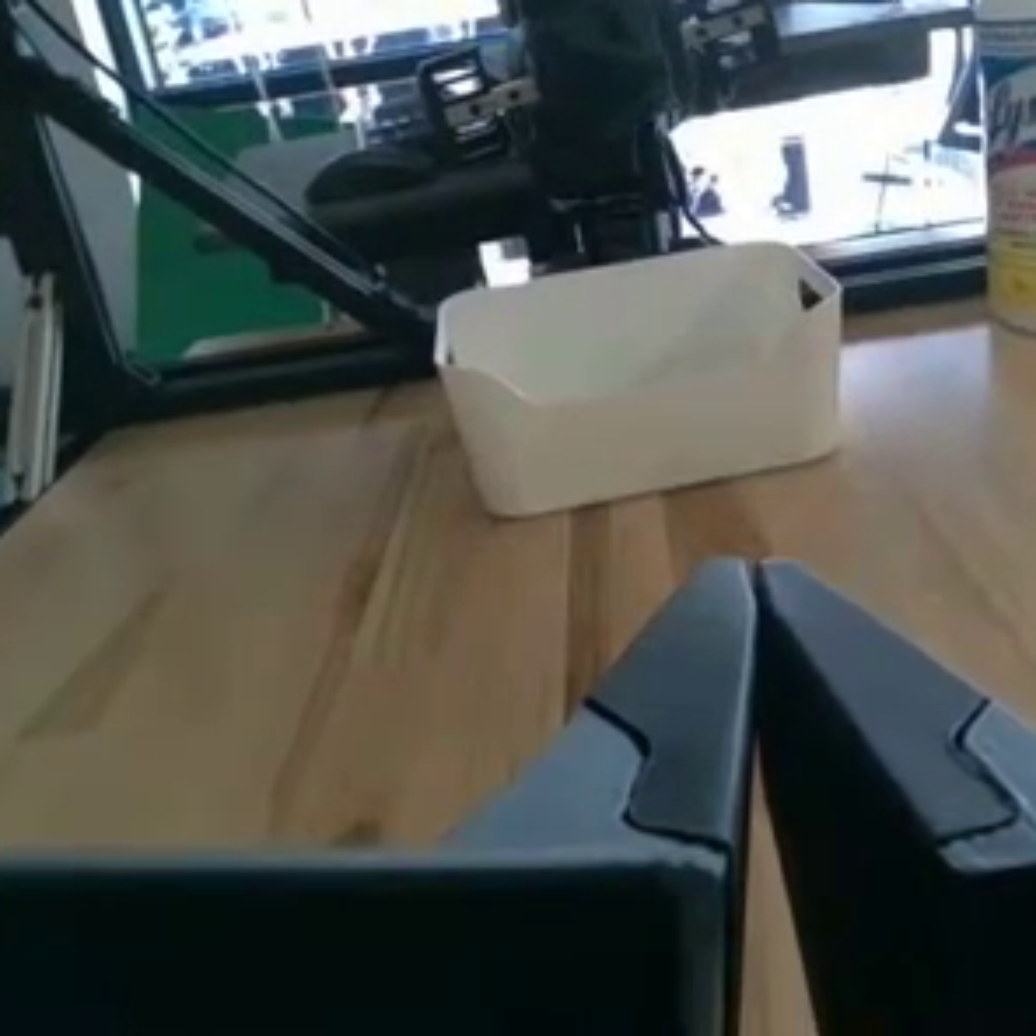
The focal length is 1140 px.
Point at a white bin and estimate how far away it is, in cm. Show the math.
Pixel: (684, 418)
Endpoints: (453, 412), (839, 340)
Apparent size = sqrt((839 - 453)^2 + (412 - 340)^2) = 393 px
Physical size ≈ 18.3 cm
Distance from the camera = focal length * physical size / apparent size = 1140 * 18.3 / 393 = 53.1 cm
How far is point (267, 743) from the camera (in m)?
0.408
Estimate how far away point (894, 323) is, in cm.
73.1
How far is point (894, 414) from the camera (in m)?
0.601
